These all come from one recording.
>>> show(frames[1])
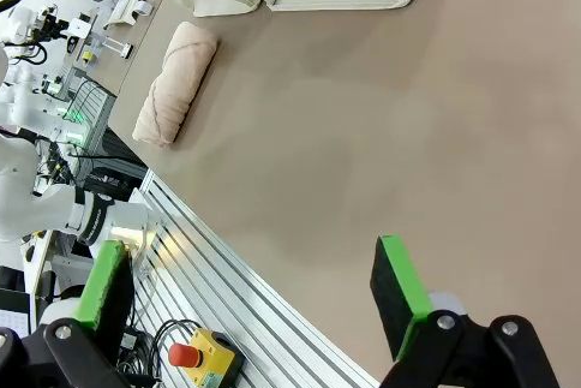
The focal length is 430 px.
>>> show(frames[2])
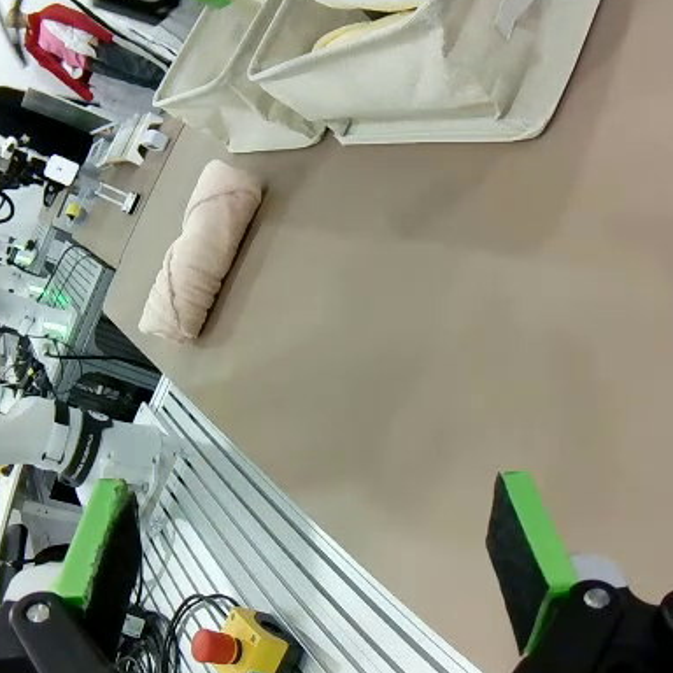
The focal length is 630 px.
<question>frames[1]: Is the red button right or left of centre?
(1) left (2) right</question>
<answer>1</answer>
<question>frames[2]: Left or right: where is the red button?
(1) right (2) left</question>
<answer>2</answer>
